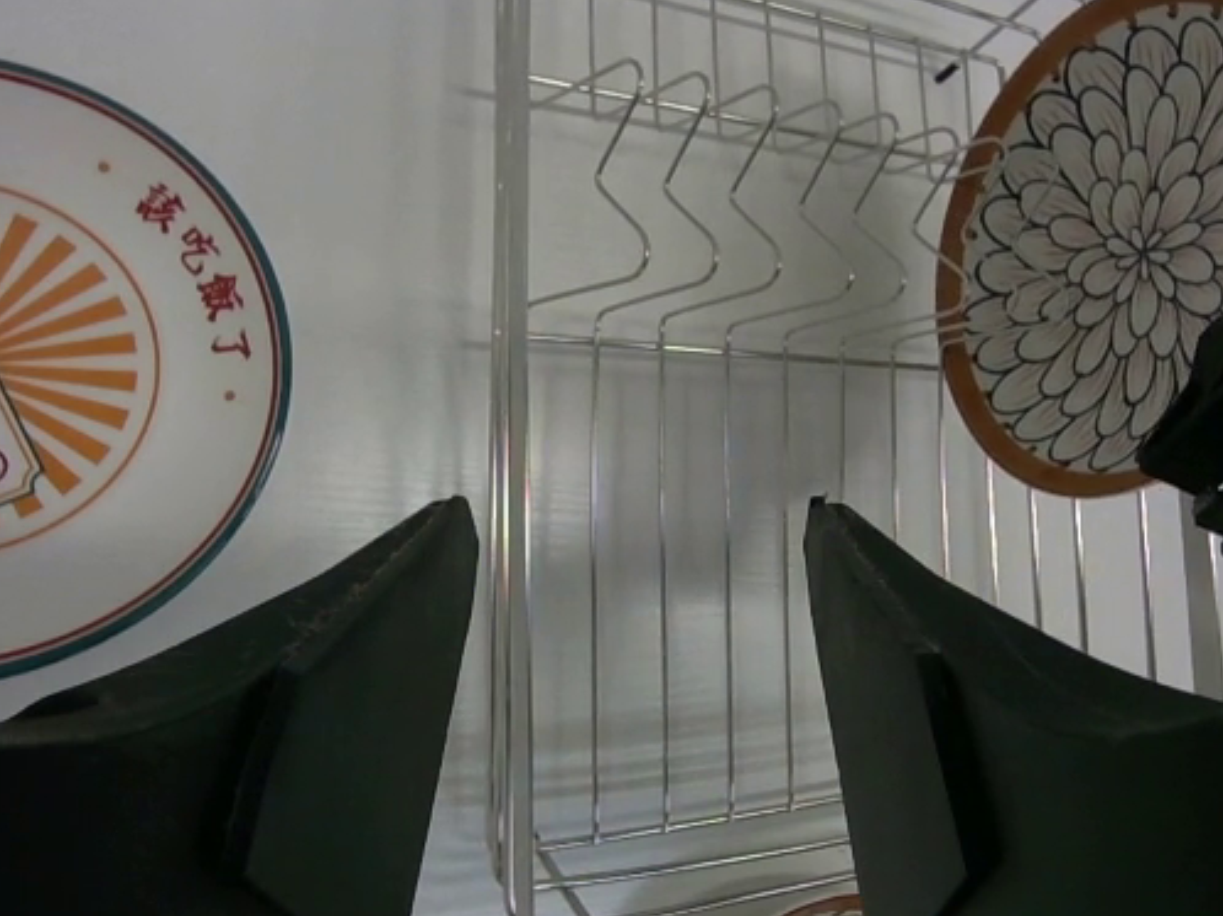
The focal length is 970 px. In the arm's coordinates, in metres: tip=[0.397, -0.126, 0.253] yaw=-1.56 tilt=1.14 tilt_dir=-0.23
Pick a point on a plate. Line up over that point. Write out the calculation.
Plate: at (87, 345)
Where the gripper would land: (366, 572)
Error right in the picture ≈ -0.097 m
Error up in the picture ≈ 0.075 m
Picture right, in the arm's axes = (cos(yaw), sin(yaw)) = (cos(-1.56), sin(-1.56)) = (0.011, -1.000)
Picture up, in the arm's axes = (-sin(yaw), cos(yaw)) = (1.000, 0.011)
Move = error right × picture right + error up × picture up = -0.097 × (0.011, -1.000) + 0.075 × (1.000, 0.011) = (0.074, 0.098) m
Goal = tip + move = (0.397, -0.126) + (0.074, 0.098) = (0.471, -0.028) m
Distance to move = √(0.074² + 0.098²) = 0.123 m
Lined up before moving (within 0.02 m)? 0.123 ≥ 0.02, so no
